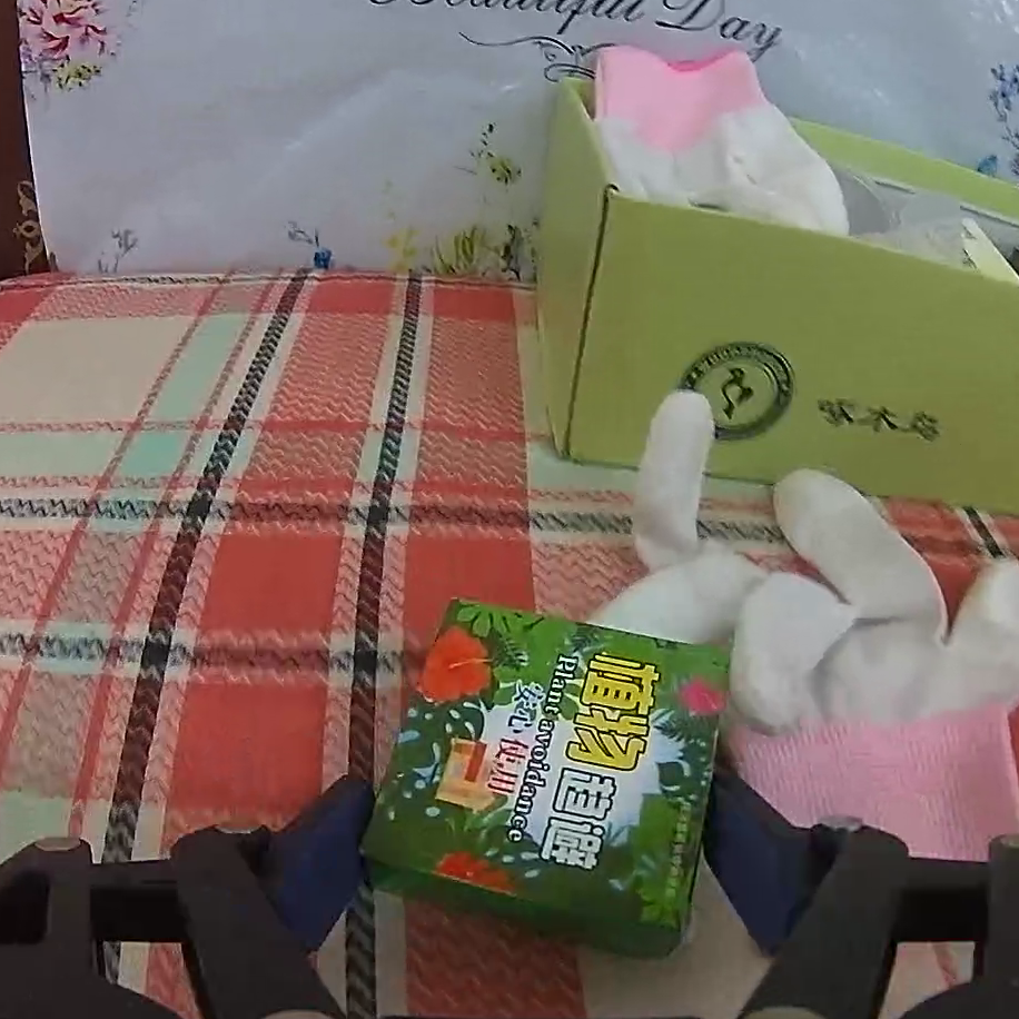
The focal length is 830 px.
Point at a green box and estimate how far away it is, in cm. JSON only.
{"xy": [547, 788], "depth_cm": 13.7}
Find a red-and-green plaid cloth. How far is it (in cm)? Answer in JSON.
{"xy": [115, 562], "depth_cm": 19.9}
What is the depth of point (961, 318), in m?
0.214
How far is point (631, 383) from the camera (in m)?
0.231
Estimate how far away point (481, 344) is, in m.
0.298
